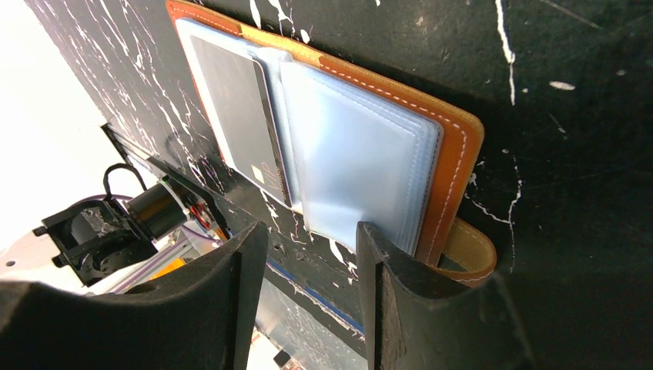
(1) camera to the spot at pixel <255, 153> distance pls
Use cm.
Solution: 17.7
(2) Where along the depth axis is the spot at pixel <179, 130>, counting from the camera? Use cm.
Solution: 29.2
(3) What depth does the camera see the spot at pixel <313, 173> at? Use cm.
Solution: 14.8
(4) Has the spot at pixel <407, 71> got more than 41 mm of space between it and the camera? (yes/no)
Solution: Yes.
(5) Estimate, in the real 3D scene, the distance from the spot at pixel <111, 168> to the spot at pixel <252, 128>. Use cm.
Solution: 38.6
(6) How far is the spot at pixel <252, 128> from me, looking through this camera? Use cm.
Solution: 16.2
